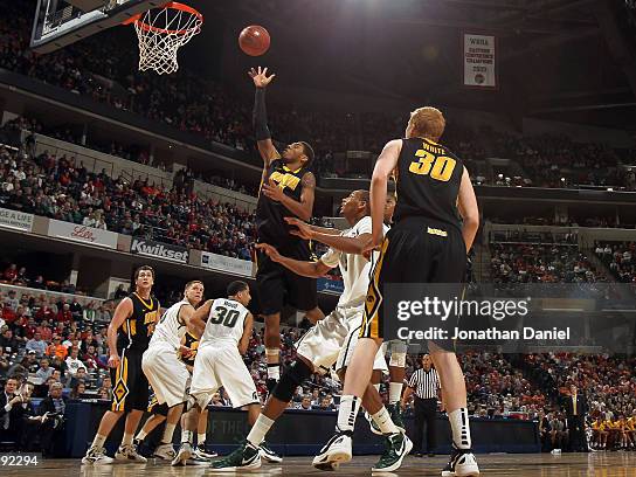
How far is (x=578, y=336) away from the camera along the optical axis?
2469 centimetres

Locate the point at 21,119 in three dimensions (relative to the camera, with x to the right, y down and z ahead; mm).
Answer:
(-9683, -3877, 21440)

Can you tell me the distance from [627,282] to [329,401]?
1891 cm

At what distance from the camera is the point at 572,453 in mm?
15192

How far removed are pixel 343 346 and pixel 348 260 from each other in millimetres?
644

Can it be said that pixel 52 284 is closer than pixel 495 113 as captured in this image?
Yes

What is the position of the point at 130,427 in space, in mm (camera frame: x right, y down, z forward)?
(-1981, 1994, 6925)

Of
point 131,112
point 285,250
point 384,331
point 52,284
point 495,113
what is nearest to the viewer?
point 384,331

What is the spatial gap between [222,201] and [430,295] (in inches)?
958

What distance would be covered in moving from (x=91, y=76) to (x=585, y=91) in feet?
78.9

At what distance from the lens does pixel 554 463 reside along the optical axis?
7675 millimetres

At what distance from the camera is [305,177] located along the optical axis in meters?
5.59

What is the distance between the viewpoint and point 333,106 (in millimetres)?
33967

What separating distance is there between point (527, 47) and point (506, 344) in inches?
562

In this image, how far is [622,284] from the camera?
26.4 metres

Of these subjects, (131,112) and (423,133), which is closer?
(423,133)

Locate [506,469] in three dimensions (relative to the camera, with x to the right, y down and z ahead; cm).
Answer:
(159, 195, 553)

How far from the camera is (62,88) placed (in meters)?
21.9

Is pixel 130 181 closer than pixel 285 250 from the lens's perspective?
No

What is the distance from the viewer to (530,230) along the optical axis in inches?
1216

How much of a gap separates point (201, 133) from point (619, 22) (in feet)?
58.0

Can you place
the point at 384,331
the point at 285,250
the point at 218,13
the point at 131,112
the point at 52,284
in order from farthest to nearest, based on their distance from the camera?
the point at 218,13
the point at 131,112
the point at 52,284
the point at 285,250
the point at 384,331

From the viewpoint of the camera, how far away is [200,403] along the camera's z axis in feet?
21.5
